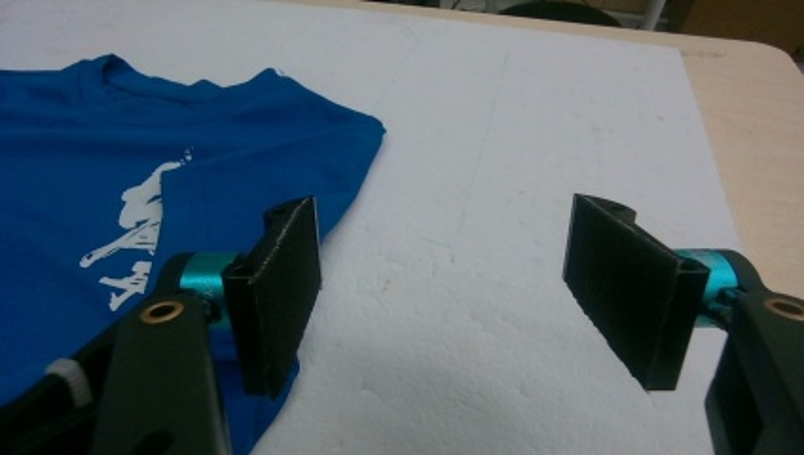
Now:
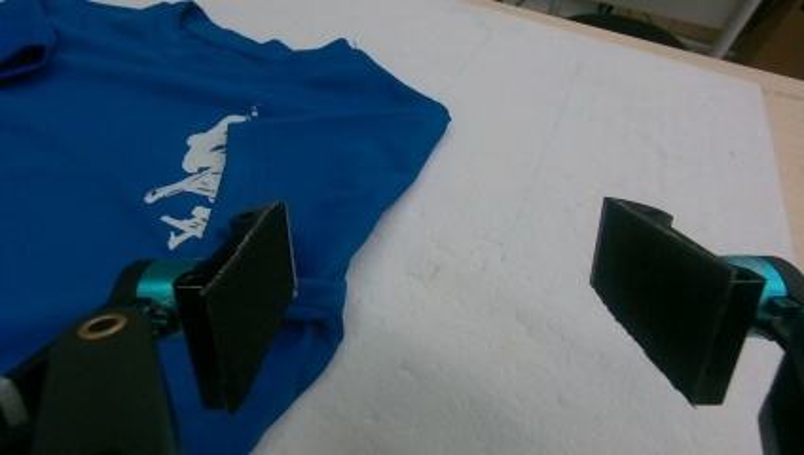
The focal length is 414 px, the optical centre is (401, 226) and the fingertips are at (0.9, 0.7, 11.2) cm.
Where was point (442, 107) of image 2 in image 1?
[376, 120]
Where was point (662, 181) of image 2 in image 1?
[598, 155]
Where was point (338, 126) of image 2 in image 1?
[273, 156]
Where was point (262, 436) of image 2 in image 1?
out of view
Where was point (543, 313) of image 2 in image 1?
[497, 306]
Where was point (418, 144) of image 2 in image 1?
[355, 160]
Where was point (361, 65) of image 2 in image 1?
[290, 91]
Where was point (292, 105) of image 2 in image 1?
[226, 142]
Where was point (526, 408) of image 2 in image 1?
[490, 404]
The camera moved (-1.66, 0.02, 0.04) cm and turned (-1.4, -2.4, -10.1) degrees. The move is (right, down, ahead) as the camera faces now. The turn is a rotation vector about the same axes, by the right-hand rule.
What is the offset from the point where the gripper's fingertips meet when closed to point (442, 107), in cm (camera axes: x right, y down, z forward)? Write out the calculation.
In image 1: (376, 120)
Lens distortion: small
Corrected for the turn = (376, 120) rotated by (1.4, 2.4, 10.1) degrees = (413, 108)
Disparity in x = 413 - 442 = -29 px
Pixels from centre = 413 - 401 = 12 px
Depth = (focal length × move right - pixels from centre × move ahead) / disparity = (414 × (-1.66) - 12 × 0.04) / (-29) = (-687.24 - 0.48) / (-29) = -687.72 / (-29) = 23.7 cm
Right of the camera = (x - centre x) × depth / focal length = (442 - 401) × 23.7 / 414 = 2.3 cm
Down from the camera = (y - centre y) × depth / focal length = (107 - 226) × 23.7 / 414 = -6.8 cm
Offset = (right, down, depth) - fingertips = (2.3, -6.8, 23.7) - (0.9, 0.7, 11.2) = (1.4, -7.5, 12.5) cm
Between the fingers? no
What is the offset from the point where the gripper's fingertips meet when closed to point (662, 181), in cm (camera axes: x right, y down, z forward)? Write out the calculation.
In image 1: (598, 155)
Lens distortion: small
Corrected for the turn = (598, 155) rotated by (1.4, 2.4, 10.1) degrees = (631, 181)
Disparity in x = 631 - 662 = -31 px
Pixels from centre = 631 - 401 = 230 px
Depth = (focal length × move right - pixels from centre × move ahead) / disparity = (414 × (-1.66) - 230 × 0.04) / (-31) = (-687.24 - 9.2) / (-31) = -696.44 / (-31) = 22.5 cm
Right of the camera ≈ 14.4 cm
Down from the camera ≈ -2.5 cm
Offset = (right, down, depth) - fingertips = (14.4, -2.5, 22.5) - (0.9, 0.7, 11.2) = (13.5, -3.2, 11.3) cm
Between the fingers? no
